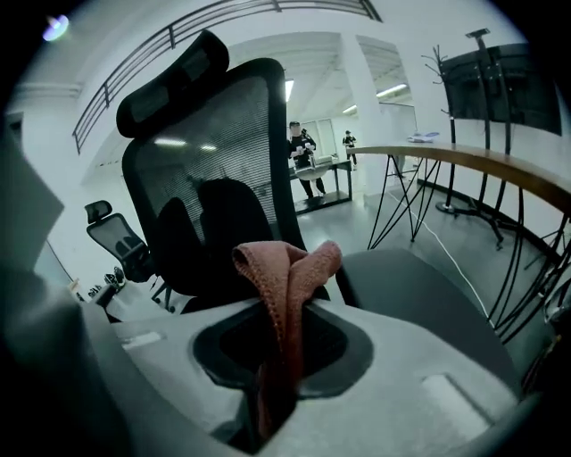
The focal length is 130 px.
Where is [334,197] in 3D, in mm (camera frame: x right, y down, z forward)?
(693, -497, 1899)

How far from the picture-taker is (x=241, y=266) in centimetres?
9.6

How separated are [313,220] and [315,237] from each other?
0.351 meters

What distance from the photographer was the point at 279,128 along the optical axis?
21.4cm

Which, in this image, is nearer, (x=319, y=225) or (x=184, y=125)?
(x=184, y=125)

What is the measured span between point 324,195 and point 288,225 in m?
1.981

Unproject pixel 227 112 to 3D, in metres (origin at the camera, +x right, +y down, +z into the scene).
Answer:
(-0.118, -0.237, 0.206)

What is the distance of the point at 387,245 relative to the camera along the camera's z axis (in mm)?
929

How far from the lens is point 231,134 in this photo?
0.219 meters

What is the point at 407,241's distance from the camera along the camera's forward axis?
0.878 metres

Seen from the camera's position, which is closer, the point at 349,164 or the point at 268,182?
the point at 268,182

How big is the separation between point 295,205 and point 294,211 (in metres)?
1.789

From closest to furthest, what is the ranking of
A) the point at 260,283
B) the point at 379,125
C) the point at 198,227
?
the point at 260,283 → the point at 198,227 → the point at 379,125

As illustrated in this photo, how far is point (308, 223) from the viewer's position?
156.5 cm

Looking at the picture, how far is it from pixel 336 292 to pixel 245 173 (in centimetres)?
77.7

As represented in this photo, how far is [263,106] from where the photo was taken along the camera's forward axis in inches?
7.91

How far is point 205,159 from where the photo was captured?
0.235 metres

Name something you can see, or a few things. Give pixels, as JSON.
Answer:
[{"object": "reddish cloth", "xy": [287, 268]}]
